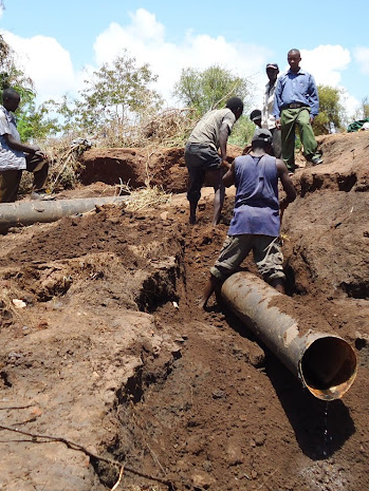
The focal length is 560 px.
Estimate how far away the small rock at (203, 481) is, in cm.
365.0
